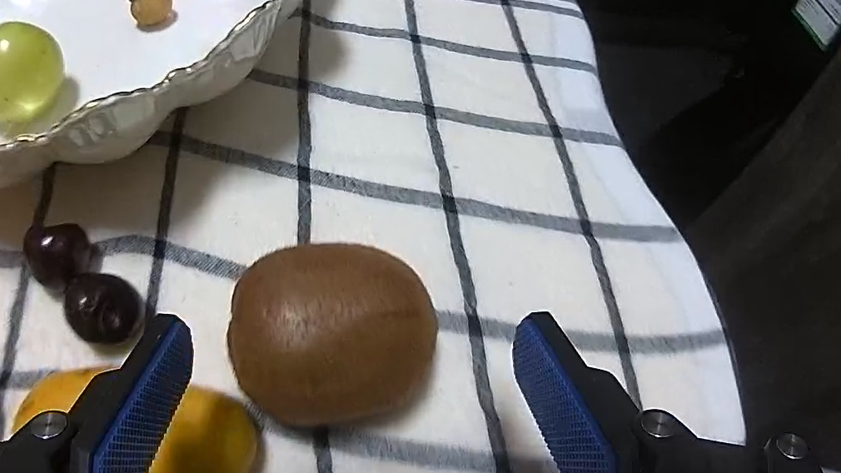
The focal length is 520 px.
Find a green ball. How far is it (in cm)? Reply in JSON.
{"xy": [17, 71], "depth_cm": 18.8}
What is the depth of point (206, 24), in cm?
26.2
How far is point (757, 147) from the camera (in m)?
0.339
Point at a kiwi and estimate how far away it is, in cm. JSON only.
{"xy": [334, 333], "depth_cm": 13.2}
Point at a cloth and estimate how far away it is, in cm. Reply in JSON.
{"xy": [428, 150], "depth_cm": 23.0}
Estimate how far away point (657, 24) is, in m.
0.471
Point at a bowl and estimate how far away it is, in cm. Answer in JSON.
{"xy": [211, 75], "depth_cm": 18.2}
